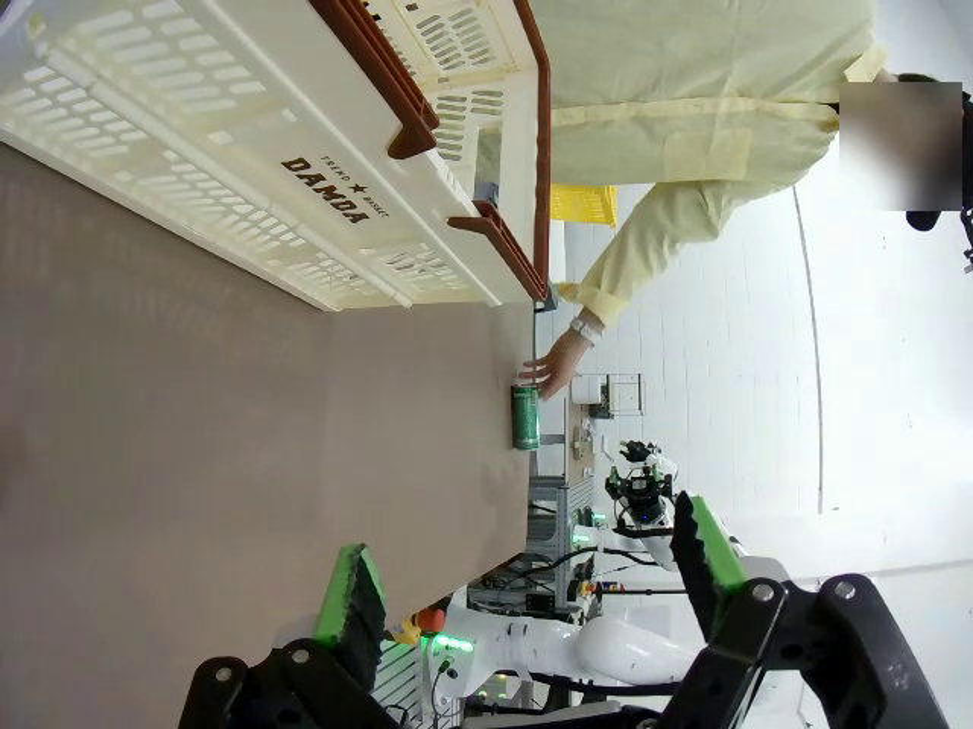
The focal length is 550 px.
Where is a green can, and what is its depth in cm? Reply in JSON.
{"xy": [525, 409], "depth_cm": 108.5}
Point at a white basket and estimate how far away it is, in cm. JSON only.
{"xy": [228, 120], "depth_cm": 20.0}
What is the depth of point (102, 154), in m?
0.213
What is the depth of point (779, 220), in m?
3.955
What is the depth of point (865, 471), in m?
3.493
